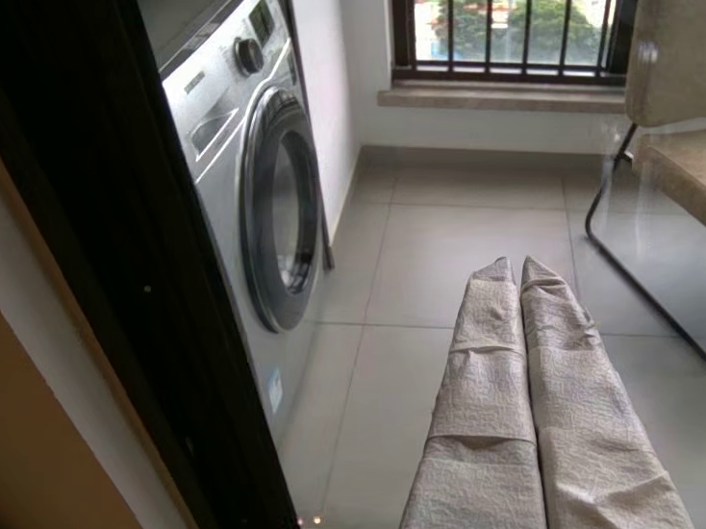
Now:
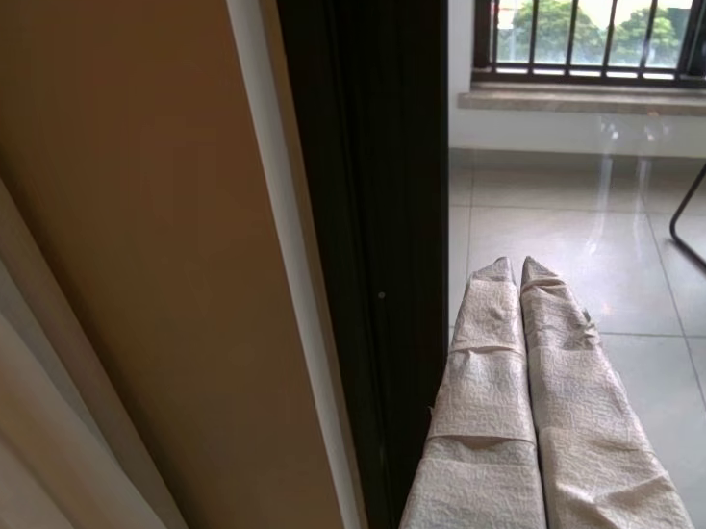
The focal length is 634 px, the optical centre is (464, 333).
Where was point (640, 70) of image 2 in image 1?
[559, 68]
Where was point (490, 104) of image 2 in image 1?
[410, 101]
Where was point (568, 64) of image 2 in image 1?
[488, 62]
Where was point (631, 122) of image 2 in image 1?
[550, 119]
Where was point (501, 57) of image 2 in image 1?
[421, 55]
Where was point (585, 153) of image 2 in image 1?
[505, 150]
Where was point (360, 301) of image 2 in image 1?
[100, 295]
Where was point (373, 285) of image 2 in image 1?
[132, 279]
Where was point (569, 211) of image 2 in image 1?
[486, 208]
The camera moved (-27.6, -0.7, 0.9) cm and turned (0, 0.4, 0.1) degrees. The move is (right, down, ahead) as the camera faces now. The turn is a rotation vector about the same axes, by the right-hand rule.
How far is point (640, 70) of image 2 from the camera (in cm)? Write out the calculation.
Match in image 1: (559, 68)
Lens distortion: small
Corrected for the turn = (559, 68) rotated by (0, -0.4, -0.1) degrees = (554, 68)
Shift in x = 554 − 640 = -86 px
Pixels from centre = 554 − 464 = 90 px
Depth = (focal length × move right − pixels from centre × move ahead) / shift = (634 × (-27.6) − 90 × 0.9) / (-86) = (-17498.4 − 81) / (-86) = -17579.4 / (-86) = 204.4 cm
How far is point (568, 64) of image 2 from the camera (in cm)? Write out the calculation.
Match in image 1: (488, 62)
Lens distortion: small
Corrected for the turn = (488, 62) rotated by (0, -0.4, -0.1) degrees = (483, 62)
Shift in x = 483 − 568 = -85 px
Pixels from centre = 483 − 464 = 19 px
Depth = (focal length × move right − pixels from centre × move ahead) / shift = (634 × (-27.6) − 19 × 0.9) / (-85) = (-17498.4 − 17.1) / (-85) = -17515.5 / (-85) = 206.1 cm
